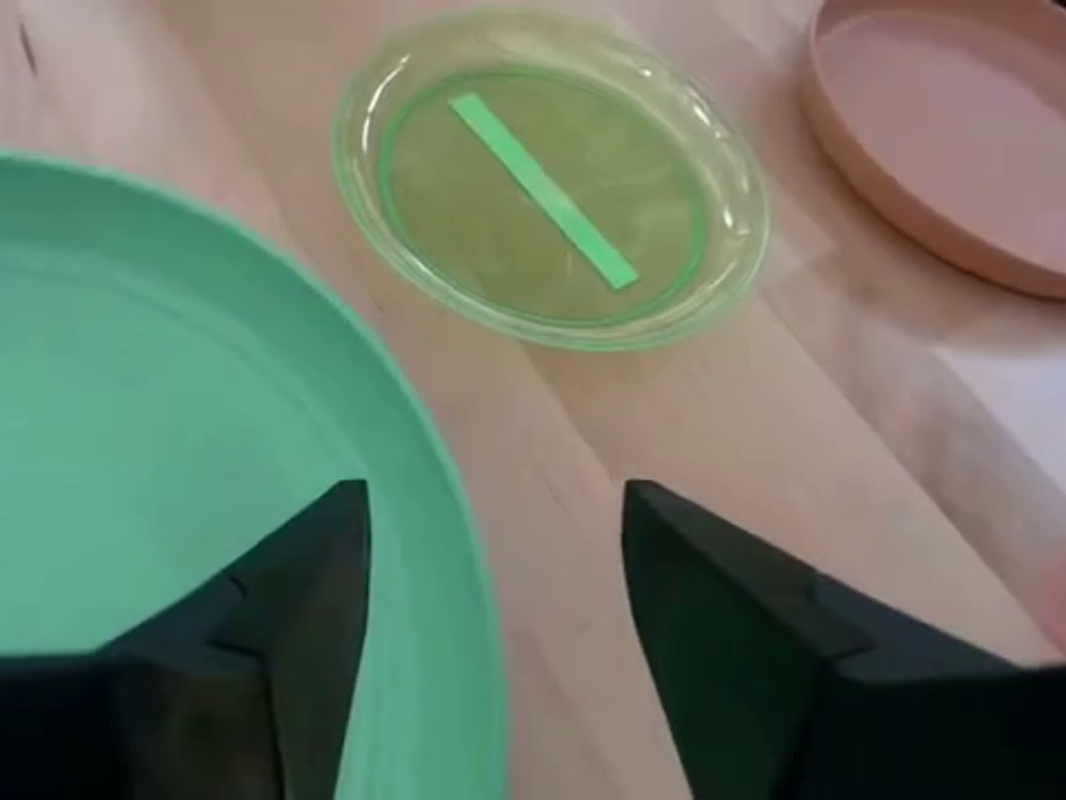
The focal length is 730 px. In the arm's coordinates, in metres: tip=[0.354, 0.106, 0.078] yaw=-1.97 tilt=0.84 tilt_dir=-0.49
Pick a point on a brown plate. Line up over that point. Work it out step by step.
Brown plate: at (976, 98)
Spot straight below the gripper: (456, 607)
Offset right in the image ≈ 0.254 m
Offset up in the image ≈ 0.246 m
Image right, in the arm's axes = (cos(yaw), sin(yaw)) = (cos(-1.97), sin(-1.97)) = (-0.389, -0.921)
Image up, in the arm's axes = (-sin(yaw), cos(yaw)) = (0.921, -0.389)
Move = offset right * image right + offset up * image up = 0.254 * (-0.389, -0.921) + 0.246 * (0.921, -0.389) = (0.128, -0.330) m
Goal = tip + move = (0.354, 0.106) + (0.128, -0.330) = (0.482, -0.224) m
Length of the move = sqrt(0.128^2 + (-0.330)^2) = 0.354 m
Lined up to begin with (within 0.02 m)? 0.354 >= 0.02, so no
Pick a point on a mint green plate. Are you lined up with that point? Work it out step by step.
Mint green plate: at (52, 387)
Spot straight below the gripper: (456, 607)
Offset right in the image ≈ -0.105 m
Offset up in the image ≈ 0.057 m
Image right, in the arm's axes = (cos(yaw), sin(yaw)) = (cos(-1.97), sin(-1.97)) = (-0.389, -0.921)
Image up, in the arm's axes = (-sin(yaw), cos(yaw)) = (0.921, -0.389)
Move = offset right * image right + offset up * image up = -0.105 * (-0.389, -0.921) + 0.057 * (0.921, -0.389) = (0.093, 0.075) m
Goal = tip + move = (0.354, 0.106) + (0.093, 0.075) = (0.447, 0.181) m
Length of the move = sqrt(0.093^2 + 0.075^2) = 0.119 m
Lined up (within 0.02 m)? 0.119 >= 0.02, so no
